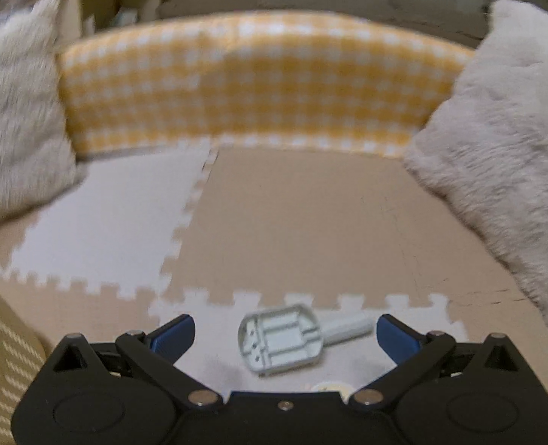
Query: How far does the surface at x=384, y=388 lie from the point of view of this shot? Reply in plain English.
Result: The surface at x=384, y=388 sits about 5.4 cm away.
Query: how far away is the surface at x=361, y=156 from the camera in this shot
Reply in plain English.
Result: That's 43.7 cm.
Query: If you measured from the camera, how much farther would the surface at x=317, y=291 be than the surface at x=463, y=382? Reply in plain English.
Result: By about 19.8 cm.
Query: Of the surface at x=342, y=264 and the surface at x=134, y=43, which has the smaller depth? Reply in plain English.
Result: The surface at x=342, y=264 is nearer.
Query: Give me the depth of the surface at x=500, y=287. Reply in plain English.
Result: About 23.7 cm from the camera.
